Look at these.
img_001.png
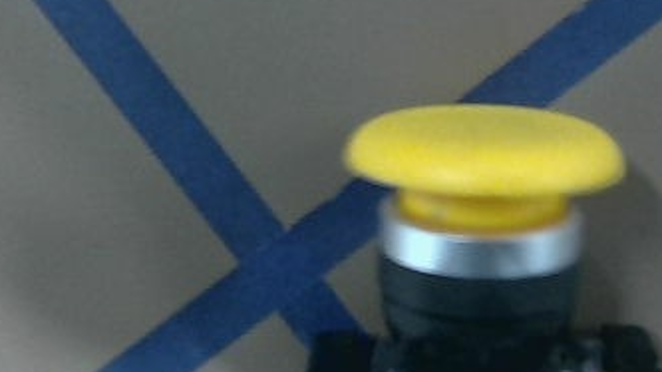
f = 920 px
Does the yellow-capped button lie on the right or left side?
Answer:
right
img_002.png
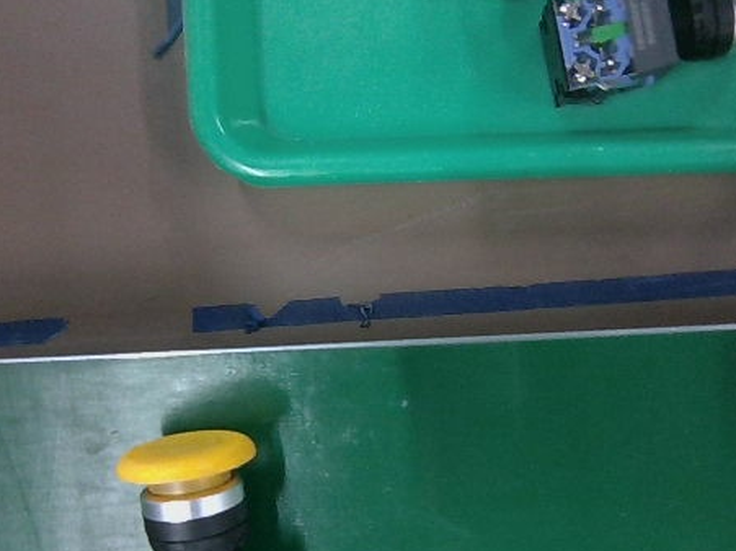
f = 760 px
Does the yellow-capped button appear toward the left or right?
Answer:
left
